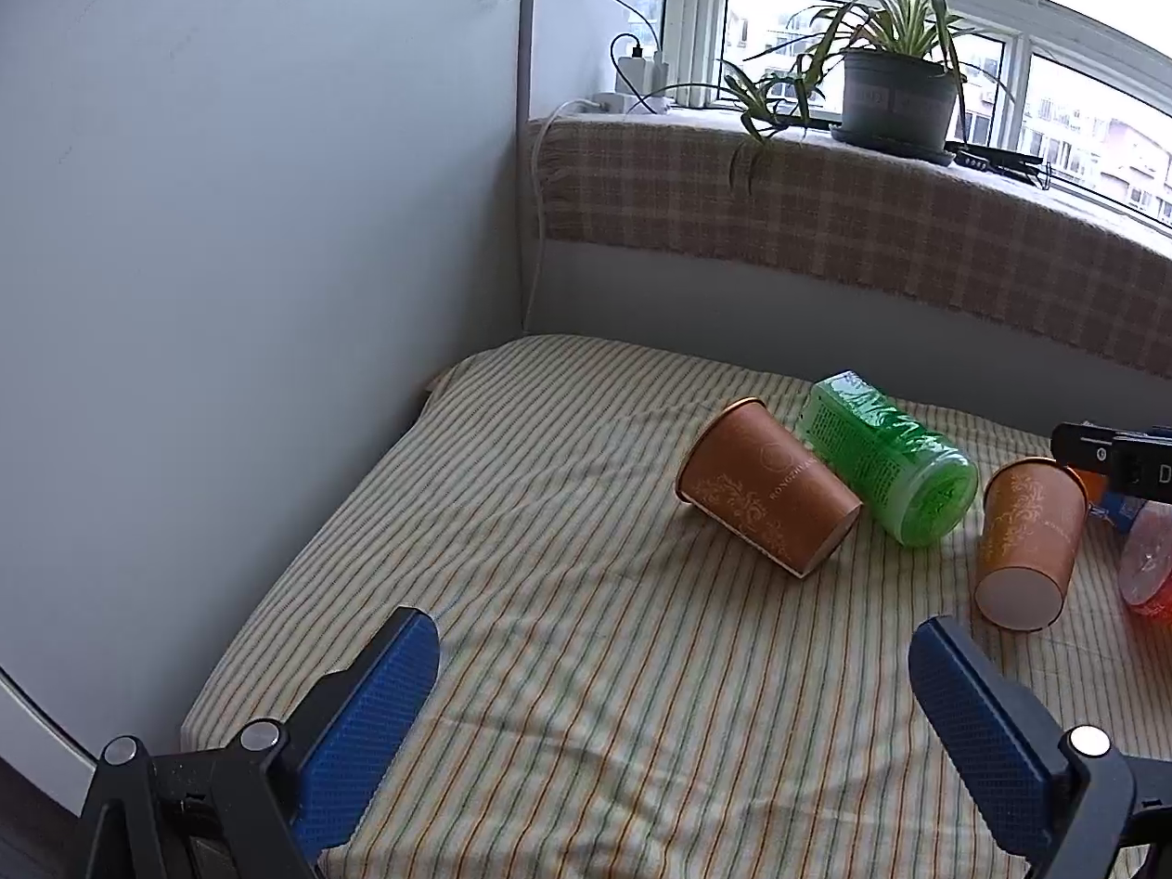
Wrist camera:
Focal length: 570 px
Q1. Say someone nudges the green bottle at column 916, row 482 straight away from the middle of the picture. Would it slide left or right?
A. left
B. right
A1. B.

Q2. Suppose two grippers wait at opposite side edges of the image. Which one, left or right, has the longer reach to the green bottle at column 916, row 482?
A. left
B. right
A2. A.

